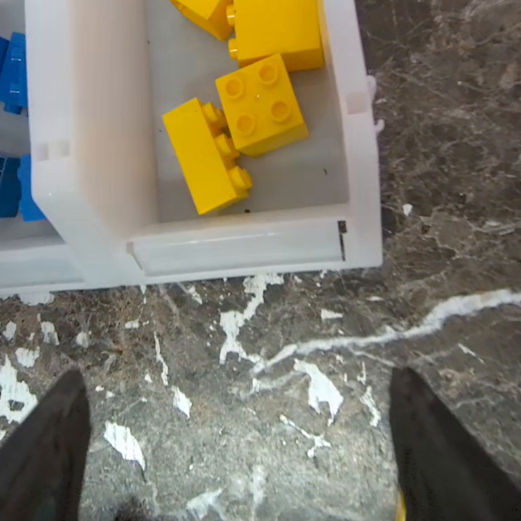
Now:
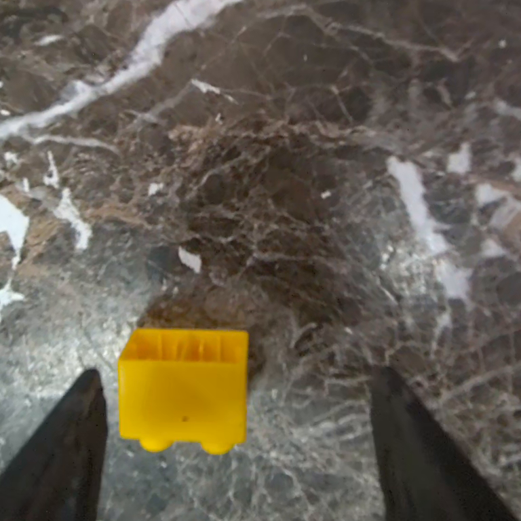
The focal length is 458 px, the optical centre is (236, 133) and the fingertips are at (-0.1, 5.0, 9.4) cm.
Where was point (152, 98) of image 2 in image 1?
[432, 347]
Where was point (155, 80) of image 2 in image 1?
[435, 338]
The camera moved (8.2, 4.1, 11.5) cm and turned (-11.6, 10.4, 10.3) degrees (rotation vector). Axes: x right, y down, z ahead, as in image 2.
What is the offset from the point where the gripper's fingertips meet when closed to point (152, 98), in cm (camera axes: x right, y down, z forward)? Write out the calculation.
Match in image 1: (432, 347)
Lens distortion: small
With the camera's turn undone = (432, 347) rotated by (11.6, -10.4, -10.3) degrees = (354, 207)
Disparity in x = 354 − 152 = 202 px
Pixels from centre = 354 − 236 = 118 px
Depth = (focal length × move right − pixels from centre × move ahead) ÷ disparity = (458 × 8.2 − 118 × 11.5) ÷ 202 = (3755.6 − 1357) ÷ 202 = 2398.6 ÷ 202 = 11.9 cm
Right of the camera = (x − centre x) × depth ÷ focal length = (152 − 236) × 11.9 ÷ 458 = -2.2 cm
Down from the camera = (y − centre y) × depth ÷ focal length = (98 − 133) × 11.9 ÷ 458 = -0.9 cm
From the fingertips = (right, down, depth) − fingertips = (-2.2, -0.9, 11.9) − (-0.1, 5.0, 9.4) = (-2.1, -5.9, 2.5) cm
Between the fingers? no
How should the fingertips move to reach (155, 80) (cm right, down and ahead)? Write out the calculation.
Match in image 1: (435, 338)
Lens distortion: small
With the camera's turn undone = (435, 338) rotated by (11.6, -10.4, -10.3) degrees = (356, 200)
Disparity in x = 356 − 155 = 201 px
Pixels from centre = 356 − 236 = 120 px
Depth = (focal length × move right − pixels from centre × move ahead) ÷ disparity = (458 × 8.2 − 120 × 11.5) ÷ 201 = (3755.6 − 1380) ÷ 201 = 2375.6 ÷ 201 = 11.8 cm
Right of the camera = (x − centre x) × depth ÷ focal length = (155 − 236) × 11.8 ÷ 458 = -2.1 cm
Down from the camera = (y − centre y) × depth ÷ focal length = (80 − 133) × 11.8 ÷ 458 = -1.4 cm
From the fingertips = (right, down, depth) − fingertips = (-2.1, -1.4, 11.8) − (-0.1, 5.0, 9.4) = (-2.0, -6.4, 2.4) cm
Between the fingers? no
